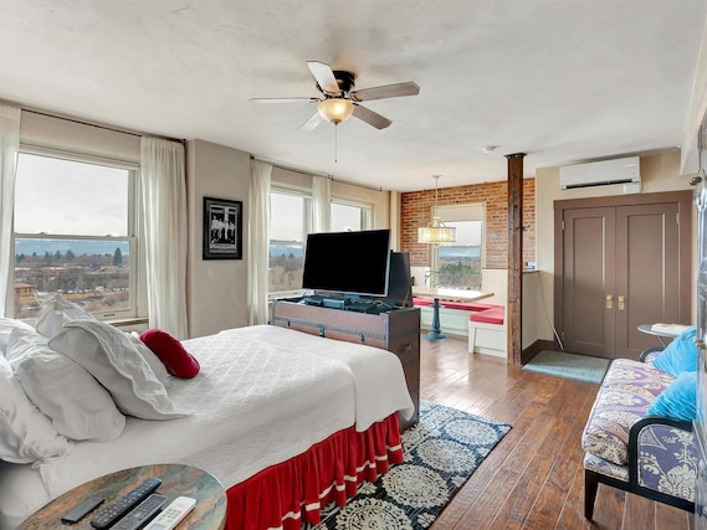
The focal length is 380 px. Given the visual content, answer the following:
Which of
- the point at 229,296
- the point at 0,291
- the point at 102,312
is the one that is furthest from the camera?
the point at 229,296

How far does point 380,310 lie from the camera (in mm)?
2743

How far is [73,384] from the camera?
4.19 feet

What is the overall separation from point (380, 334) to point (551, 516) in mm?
1305

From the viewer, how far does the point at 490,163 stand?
5.10 meters

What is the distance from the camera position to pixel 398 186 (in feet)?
22.4

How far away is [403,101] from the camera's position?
9.80 ft

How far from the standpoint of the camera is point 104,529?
90 cm

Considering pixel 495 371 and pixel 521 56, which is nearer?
pixel 521 56

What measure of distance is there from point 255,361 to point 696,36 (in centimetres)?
306

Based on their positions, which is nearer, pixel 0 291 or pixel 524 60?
pixel 524 60

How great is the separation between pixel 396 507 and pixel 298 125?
3.14 m

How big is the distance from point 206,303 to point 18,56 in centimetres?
252

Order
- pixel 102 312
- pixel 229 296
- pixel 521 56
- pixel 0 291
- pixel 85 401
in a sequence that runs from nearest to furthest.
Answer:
pixel 85 401 < pixel 521 56 < pixel 0 291 < pixel 102 312 < pixel 229 296

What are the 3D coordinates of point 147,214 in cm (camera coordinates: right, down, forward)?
(-207, -51, 367)

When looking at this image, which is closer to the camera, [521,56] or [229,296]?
[521,56]

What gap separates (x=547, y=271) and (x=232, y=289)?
4245mm

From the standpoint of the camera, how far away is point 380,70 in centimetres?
247

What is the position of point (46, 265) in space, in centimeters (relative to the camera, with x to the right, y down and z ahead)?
(-271, 0, 320)

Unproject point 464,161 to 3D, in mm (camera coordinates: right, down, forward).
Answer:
(1450, -1362, 5025)

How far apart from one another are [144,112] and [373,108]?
6.38 ft

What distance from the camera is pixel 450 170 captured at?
553 cm

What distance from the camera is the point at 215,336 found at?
2670 millimetres
